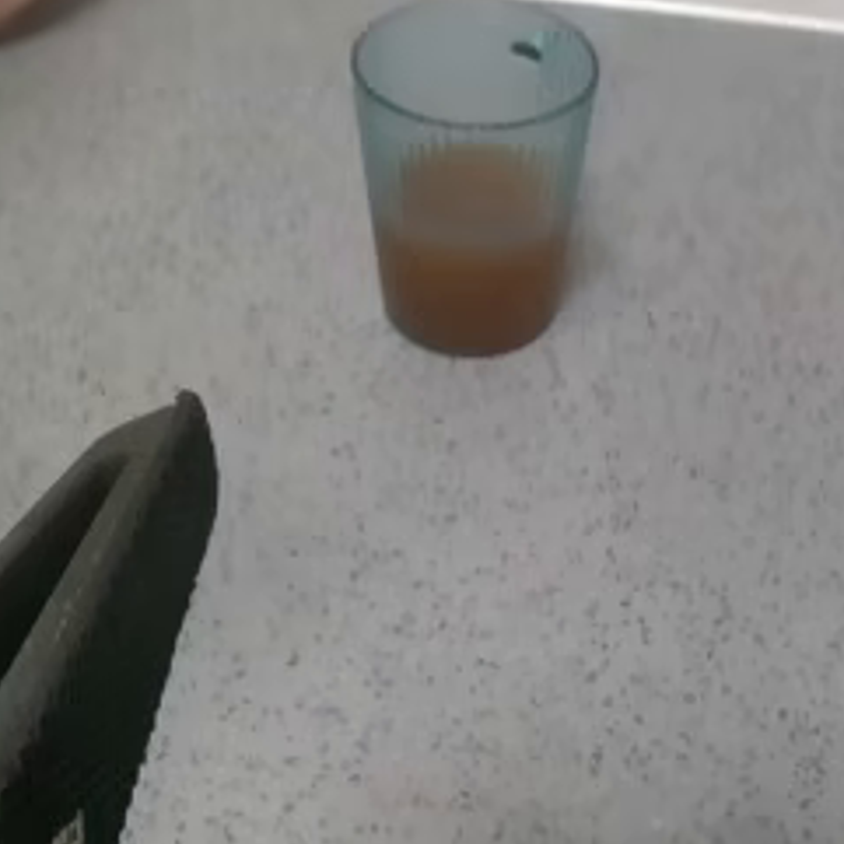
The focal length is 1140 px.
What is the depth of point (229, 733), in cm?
34.0
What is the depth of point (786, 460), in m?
0.42
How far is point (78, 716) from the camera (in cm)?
8.6
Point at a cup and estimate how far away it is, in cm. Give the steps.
Pixel: (478, 68)
Edges: (365, 176), (579, 176)
Apparent span = 579 - 365 = 214 px
Real span ≈ 7.5 cm
Depth = focal length × real span / apparent span = 1140 × 7.5 / 214 = 40.0 cm
